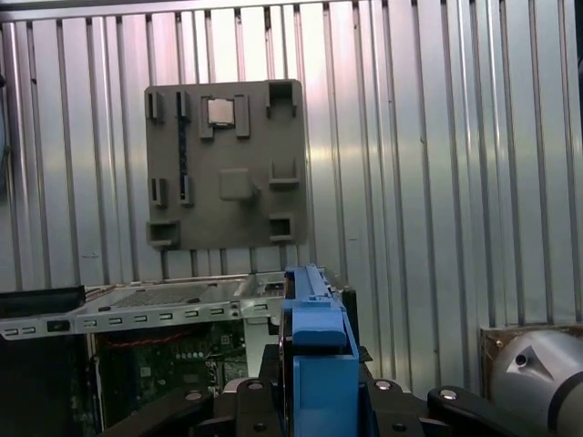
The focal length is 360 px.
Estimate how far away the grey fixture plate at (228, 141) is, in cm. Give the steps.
Real size ≈ 21.5 cm
Edges: (223, 83), (227, 246)
Apparent size = √((227 − 223)² + (246 − 83)²) = 163 px
Distance from the camera = focal length × real size ÷ apparent size = 360 × 21.5 ÷ 163 = 47.5 cm
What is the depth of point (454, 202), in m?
0.488
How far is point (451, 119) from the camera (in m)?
0.488
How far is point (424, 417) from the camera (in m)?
0.106
